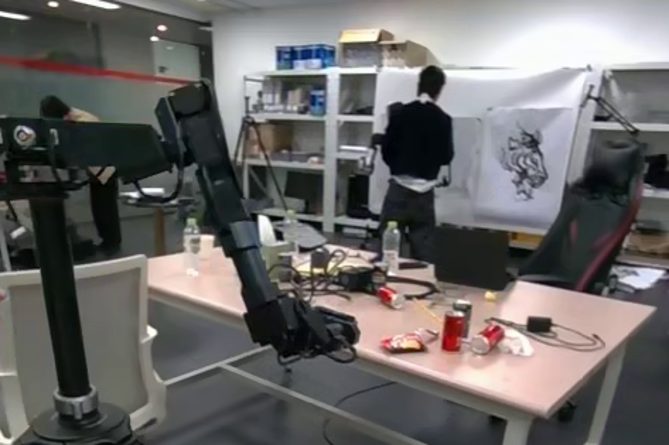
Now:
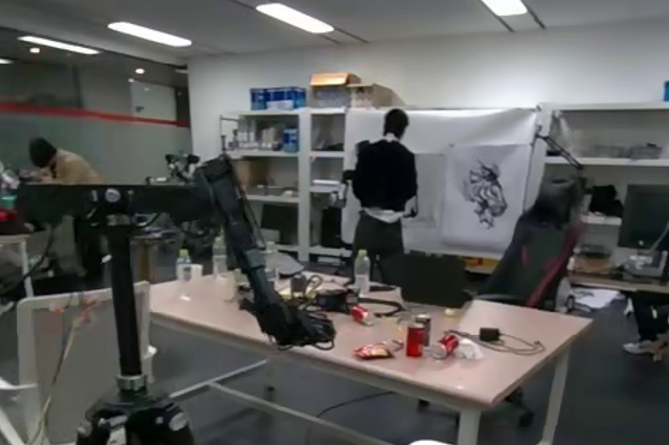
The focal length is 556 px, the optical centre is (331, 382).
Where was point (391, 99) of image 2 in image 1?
[425, 58]
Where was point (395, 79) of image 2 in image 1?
[431, 36]
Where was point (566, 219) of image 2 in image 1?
[625, 191]
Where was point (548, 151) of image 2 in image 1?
[595, 116]
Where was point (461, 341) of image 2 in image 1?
[507, 332]
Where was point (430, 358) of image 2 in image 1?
[470, 352]
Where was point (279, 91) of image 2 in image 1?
[307, 49]
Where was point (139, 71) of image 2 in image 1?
[161, 28]
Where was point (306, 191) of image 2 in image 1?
[332, 157]
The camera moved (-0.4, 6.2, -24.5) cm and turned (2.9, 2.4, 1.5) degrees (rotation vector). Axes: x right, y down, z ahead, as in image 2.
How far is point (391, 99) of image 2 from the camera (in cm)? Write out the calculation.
Same point in image 1: (425, 58)
Lens distortion: small
Corrected for the turn = (425, 58) rotated by (-2.9, -2.4, -1.5) degrees = (391, 94)
Shift in y = 94 - 99 = -5 px, too small to triangulate
Depth by eye ≈ 656.9 cm
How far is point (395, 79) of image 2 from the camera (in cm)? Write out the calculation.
Same point in image 1: (431, 36)
Lens distortion: small
Corrected for the turn = (431, 36) rotated by (-2.9, -2.4, -1.5) degrees = (396, 74)
Shift in y = 74 - 79 = -5 px, too small to triangulate
Depth by eye ≈ 665.3 cm
